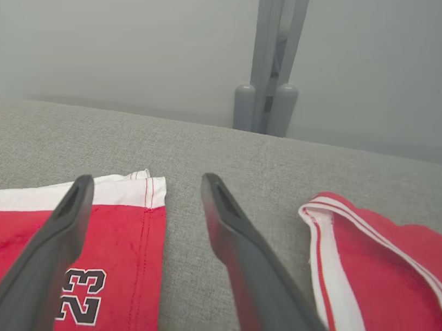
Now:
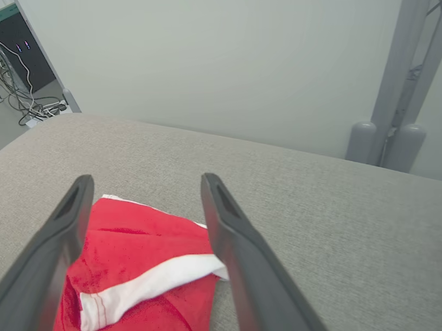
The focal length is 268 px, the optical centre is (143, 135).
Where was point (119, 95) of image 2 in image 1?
[8, 67]
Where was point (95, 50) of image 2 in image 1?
out of view
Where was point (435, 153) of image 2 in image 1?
[307, 110]
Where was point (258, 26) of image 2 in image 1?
out of view
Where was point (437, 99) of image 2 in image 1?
[304, 58]
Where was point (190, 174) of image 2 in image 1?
[51, 156]
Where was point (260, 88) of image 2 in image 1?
[148, 53]
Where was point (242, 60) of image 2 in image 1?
[126, 23]
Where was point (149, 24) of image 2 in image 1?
out of view
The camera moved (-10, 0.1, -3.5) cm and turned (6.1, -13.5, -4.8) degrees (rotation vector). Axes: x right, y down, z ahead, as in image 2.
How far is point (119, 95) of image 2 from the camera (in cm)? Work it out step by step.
Same point in image 1: (8, 67)
Lens distortion: small
Without the rotation = (8, 67) rotated by (-6.1, 13.5, 4.8) degrees = (86, 94)
Shift in x = 86 − 119 = -33 px
Pixels from centre = 86 − 143 = -57 px
Depth = (focal length × move right − pixels from centre × move ahead) / shift = (268 × (-10) − (-57) × (-3.5)) / (-33) = (-2680 − 199.5) / (-33) = -2879.5 / (-33) = 87.3 cm
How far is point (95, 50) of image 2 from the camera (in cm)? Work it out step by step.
Same point in image 1: out of view, so can't triangulate
Estimated depth ≈ 80.5 cm
